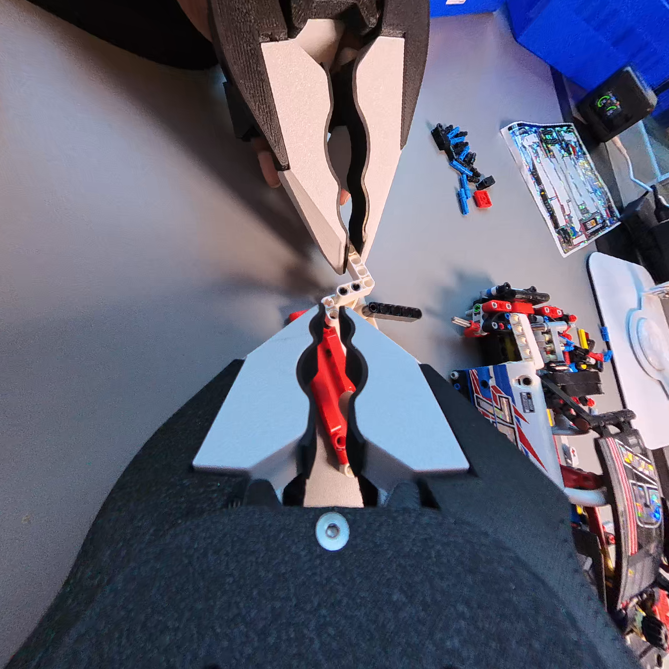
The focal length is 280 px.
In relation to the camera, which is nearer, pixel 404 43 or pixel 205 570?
pixel 205 570

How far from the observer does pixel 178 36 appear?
0.538 feet

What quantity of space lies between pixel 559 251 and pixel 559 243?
0.42 inches

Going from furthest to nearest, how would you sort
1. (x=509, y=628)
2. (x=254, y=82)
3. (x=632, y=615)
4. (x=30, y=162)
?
(x=632, y=615)
(x=30, y=162)
(x=254, y=82)
(x=509, y=628)

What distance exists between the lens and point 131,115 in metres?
0.155

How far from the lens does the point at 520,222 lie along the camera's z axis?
0.295m

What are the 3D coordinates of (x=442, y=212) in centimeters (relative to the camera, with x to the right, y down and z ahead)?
(9.4, -10.7, 24.6)

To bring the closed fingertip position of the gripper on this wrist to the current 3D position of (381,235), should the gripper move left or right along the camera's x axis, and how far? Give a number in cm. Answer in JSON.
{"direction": "right", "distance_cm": 3.5}

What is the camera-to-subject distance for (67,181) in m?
0.135

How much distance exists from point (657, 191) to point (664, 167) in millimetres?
4231

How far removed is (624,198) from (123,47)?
628 millimetres

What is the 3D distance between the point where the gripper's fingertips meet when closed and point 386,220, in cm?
10.5

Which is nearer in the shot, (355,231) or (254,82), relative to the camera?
(254,82)

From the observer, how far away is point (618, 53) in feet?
1.336

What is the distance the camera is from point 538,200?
0.317 metres

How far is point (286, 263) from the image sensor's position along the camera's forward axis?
174 millimetres

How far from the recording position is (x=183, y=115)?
0.167 m

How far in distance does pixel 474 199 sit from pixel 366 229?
18.1cm

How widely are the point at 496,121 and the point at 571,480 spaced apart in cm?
36.7

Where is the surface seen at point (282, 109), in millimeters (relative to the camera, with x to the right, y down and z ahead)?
(-21, -91, 113)

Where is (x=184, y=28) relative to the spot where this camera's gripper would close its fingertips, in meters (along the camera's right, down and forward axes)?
(-0.088, -0.165, 0.012)

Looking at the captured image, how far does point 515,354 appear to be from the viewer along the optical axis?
20.6 cm

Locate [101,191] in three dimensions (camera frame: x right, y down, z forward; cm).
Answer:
(-11.7, -7.2, 14.1)

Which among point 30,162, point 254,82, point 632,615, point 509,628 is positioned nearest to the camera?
point 509,628

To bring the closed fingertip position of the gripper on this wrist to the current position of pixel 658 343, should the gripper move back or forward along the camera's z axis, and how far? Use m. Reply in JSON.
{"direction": "forward", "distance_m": 0.188}

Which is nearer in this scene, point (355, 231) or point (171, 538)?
point (171, 538)

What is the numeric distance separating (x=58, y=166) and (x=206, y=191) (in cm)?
6.5
